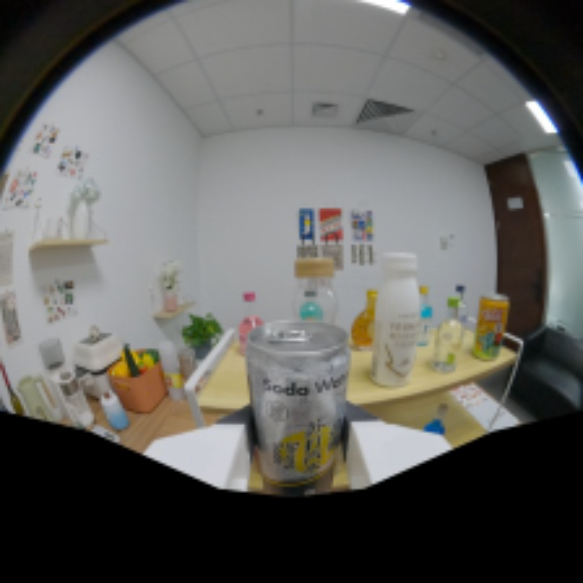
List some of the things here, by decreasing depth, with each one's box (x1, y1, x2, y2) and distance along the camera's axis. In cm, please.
- green potted plant: [182, 312, 224, 359], 135.0 cm
- white bottle: [159, 341, 185, 401], 64.8 cm
- orange basket: [107, 362, 167, 414], 55.0 cm
- yellow bottle: [351, 289, 377, 351], 33.2 cm
- clear glass bottle: [416, 286, 432, 346], 31.4 cm
- clear glass bottle: [432, 297, 461, 372], 22.5 cm
- clear bottle with cork lid: [292, 258, 338, 323], 21.4 cm
- white bottle: [372, 252, 419, 388], 21.0 cm

